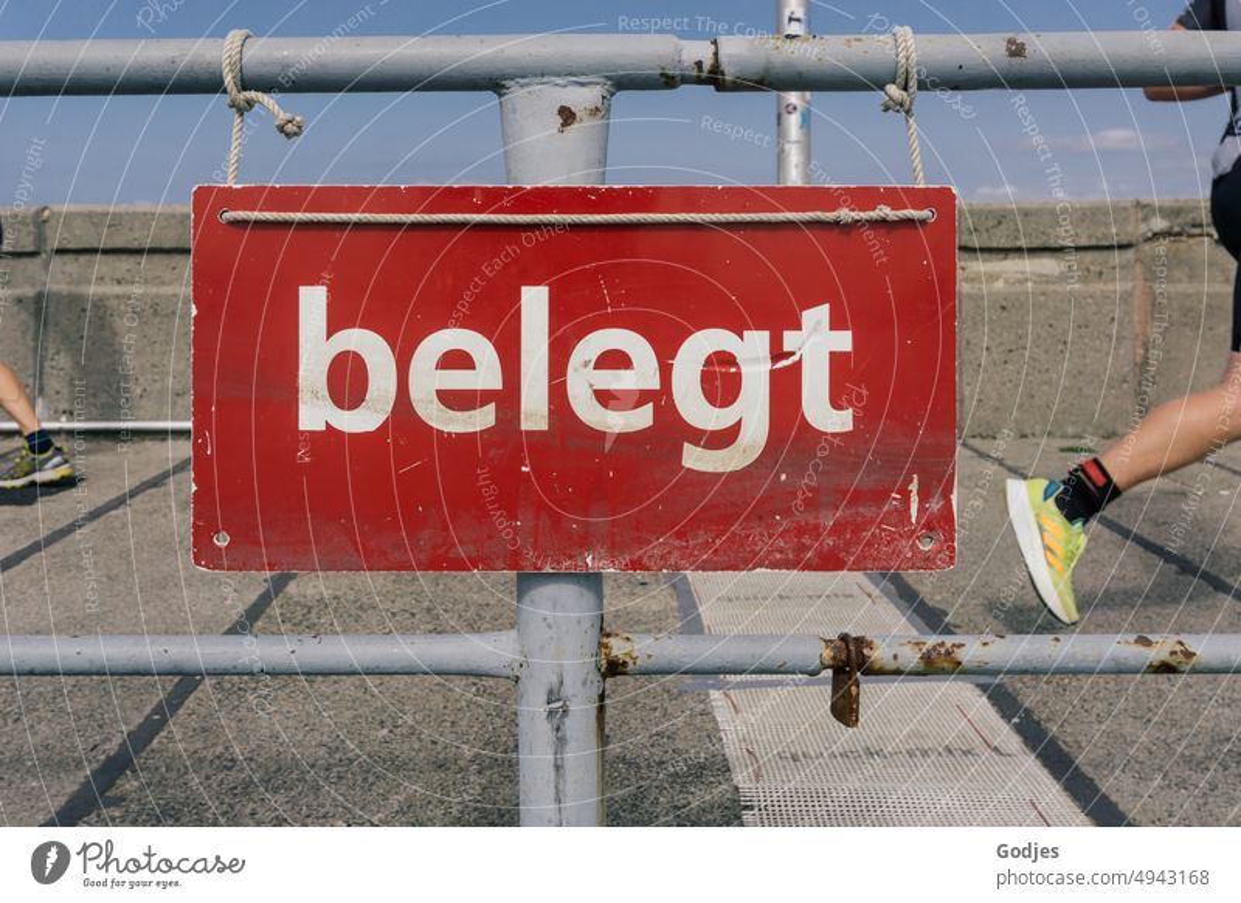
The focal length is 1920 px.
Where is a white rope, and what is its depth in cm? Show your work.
Position in the image: (568, 217)
Endpoints: (221, 217), (934, 217)
Size in pixels = 934 - 221 = 713 px
Real size ≈ 45.9 cm
Depth = focal length * real size / size in pixels = 1920 * 45.9 / 713 = 123.6 cm
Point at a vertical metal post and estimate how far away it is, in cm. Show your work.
Position in the image: (556, 602)
Endpoints: (556, 87), (562, 819)
Size in pixels = sqrt((562 - 556)^2 + (819 - 87)^2) = 732 px
Real size ≈ 48.9 cm
Depth = focal length * real size / size in pixels = 1920 * 48.9 / 732 = 128.3 cm
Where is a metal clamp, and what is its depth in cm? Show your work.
Position in the image: (847, 680)
Endpoints: (846, 726), (850, 635)
Size in pixels = sqrt((850 - 846)^2 + (726 - 635)^2) = 91 px
Real size ≈ 6.2 cm
Depth = focal length * real size / size in pixels = 1920 * 6.2 / 91 = 130.8 cm
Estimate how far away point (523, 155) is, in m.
1.241
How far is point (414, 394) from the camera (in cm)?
124.3
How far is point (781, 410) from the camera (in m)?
1.245
